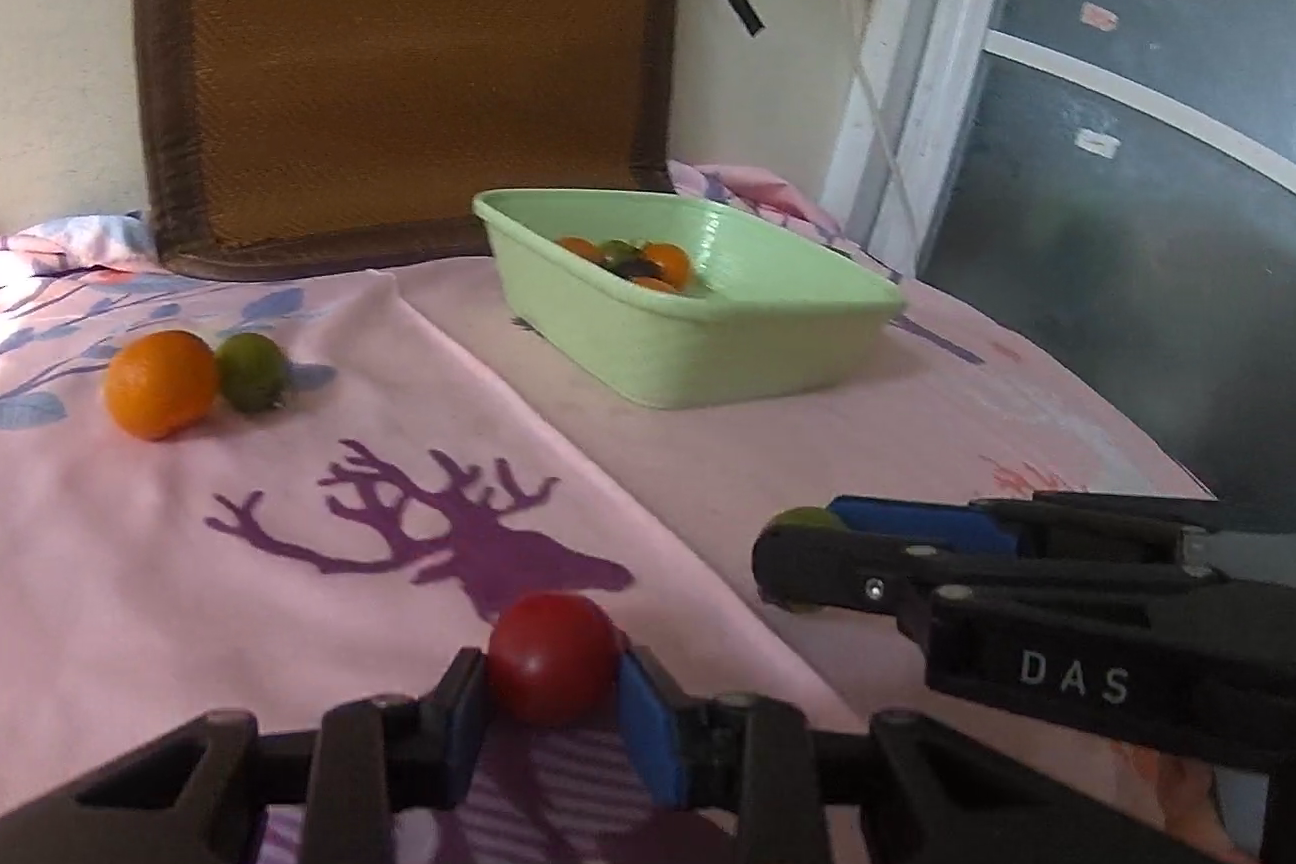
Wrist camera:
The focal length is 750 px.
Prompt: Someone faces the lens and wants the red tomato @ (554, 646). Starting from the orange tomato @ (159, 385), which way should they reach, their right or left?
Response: Left

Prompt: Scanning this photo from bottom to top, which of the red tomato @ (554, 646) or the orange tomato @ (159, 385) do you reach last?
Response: The orange tomato

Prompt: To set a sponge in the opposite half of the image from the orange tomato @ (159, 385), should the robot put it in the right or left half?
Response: Right

